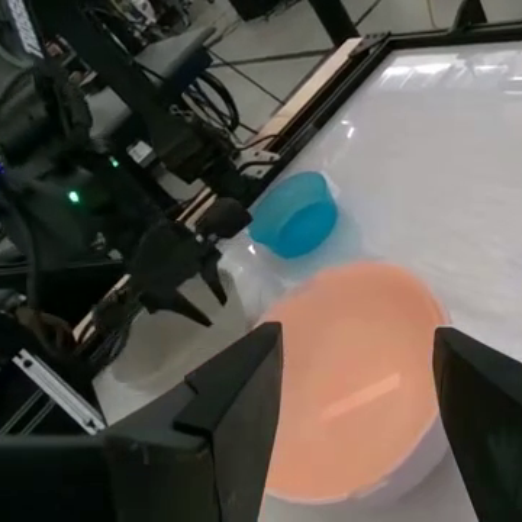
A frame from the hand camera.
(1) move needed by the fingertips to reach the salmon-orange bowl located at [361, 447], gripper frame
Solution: Approximately 0.9 inches to the right, 7.2 inches down and 6.6 inches forward.
